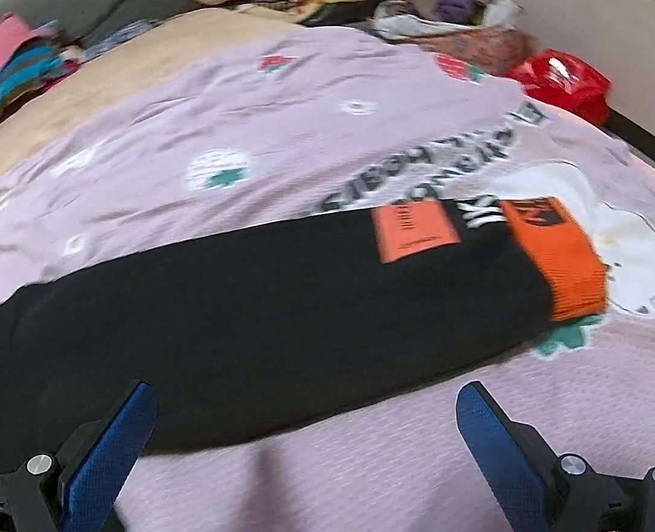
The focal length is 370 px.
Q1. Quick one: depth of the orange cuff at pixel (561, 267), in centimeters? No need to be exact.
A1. 16 cm

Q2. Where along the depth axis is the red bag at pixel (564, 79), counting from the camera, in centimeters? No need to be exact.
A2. 94 cm

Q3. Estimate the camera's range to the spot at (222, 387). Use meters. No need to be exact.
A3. 0.16 m

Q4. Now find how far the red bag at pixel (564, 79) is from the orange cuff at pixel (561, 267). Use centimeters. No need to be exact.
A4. 121 cm

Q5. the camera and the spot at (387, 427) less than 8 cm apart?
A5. no

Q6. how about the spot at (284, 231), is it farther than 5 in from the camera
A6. yes

